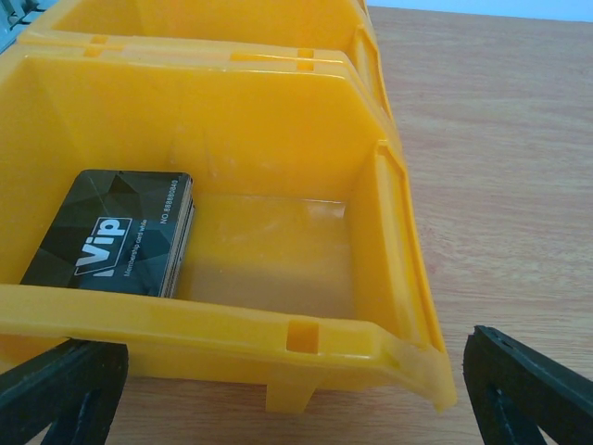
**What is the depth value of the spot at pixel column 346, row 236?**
189 mm

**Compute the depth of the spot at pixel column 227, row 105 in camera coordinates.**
156 mm

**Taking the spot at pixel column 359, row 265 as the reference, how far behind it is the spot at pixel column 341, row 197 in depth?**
32 mm

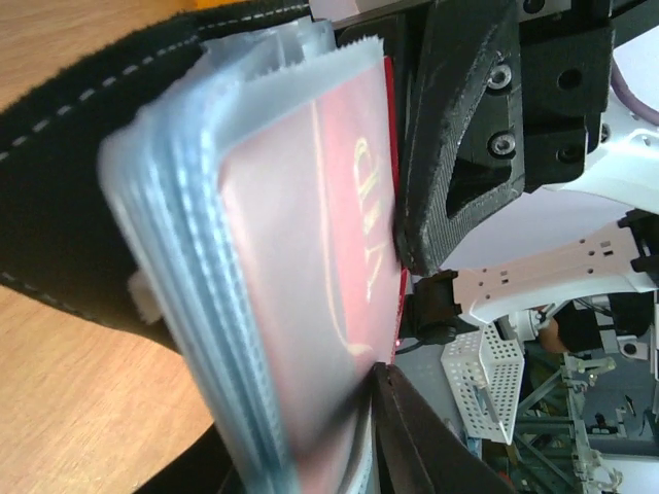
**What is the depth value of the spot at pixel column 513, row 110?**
119 mm

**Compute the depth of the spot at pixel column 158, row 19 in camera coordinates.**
374 mm

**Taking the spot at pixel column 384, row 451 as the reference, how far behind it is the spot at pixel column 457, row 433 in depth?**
708 mm

